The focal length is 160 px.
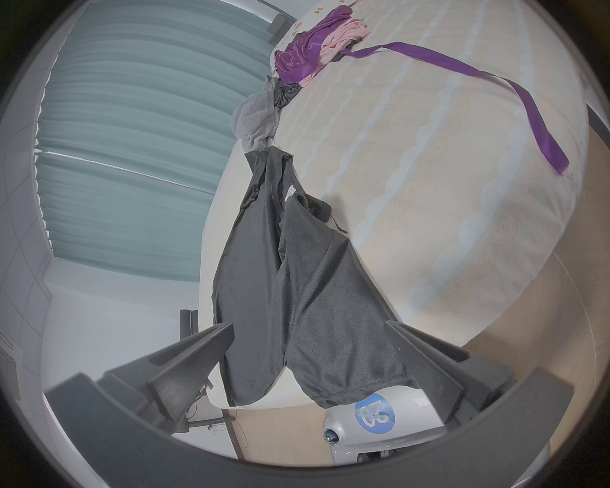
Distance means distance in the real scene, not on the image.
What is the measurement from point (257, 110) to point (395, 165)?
467 millimetres

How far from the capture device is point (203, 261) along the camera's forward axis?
3.408ft

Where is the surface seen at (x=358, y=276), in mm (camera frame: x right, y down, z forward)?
(49, 29, 145)

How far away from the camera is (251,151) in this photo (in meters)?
0.364

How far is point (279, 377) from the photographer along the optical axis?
0.668 ft

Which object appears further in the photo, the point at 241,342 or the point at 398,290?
the point at 241,342

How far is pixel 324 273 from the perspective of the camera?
0.167 metres

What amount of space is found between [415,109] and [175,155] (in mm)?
1809

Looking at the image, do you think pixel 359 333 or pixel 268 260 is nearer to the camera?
pixel 359 333

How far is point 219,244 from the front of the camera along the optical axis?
0.640 metres

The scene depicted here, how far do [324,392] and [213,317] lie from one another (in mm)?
592

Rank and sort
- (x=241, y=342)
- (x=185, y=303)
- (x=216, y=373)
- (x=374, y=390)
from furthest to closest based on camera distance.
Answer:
(x=185, y=303) → (x=216, y=373) → (x=241, y=342) → (x=374, y=390)

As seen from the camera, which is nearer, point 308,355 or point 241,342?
point 308,355

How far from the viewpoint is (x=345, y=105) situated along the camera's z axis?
20.1cm

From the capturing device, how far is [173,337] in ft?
5.445

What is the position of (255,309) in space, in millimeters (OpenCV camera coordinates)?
(-93, 124, 292)

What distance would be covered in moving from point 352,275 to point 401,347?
0.085 metres

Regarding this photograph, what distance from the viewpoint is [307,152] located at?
0.257 meters

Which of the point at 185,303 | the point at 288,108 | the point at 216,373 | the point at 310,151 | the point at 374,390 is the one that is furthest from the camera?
the point at 185,303

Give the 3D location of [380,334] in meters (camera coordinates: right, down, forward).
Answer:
(0.062, 0.074, 0.118)

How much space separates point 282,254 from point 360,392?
19.1cm

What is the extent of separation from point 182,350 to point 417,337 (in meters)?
0.105

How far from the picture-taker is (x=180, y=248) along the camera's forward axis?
186.5 centimetres
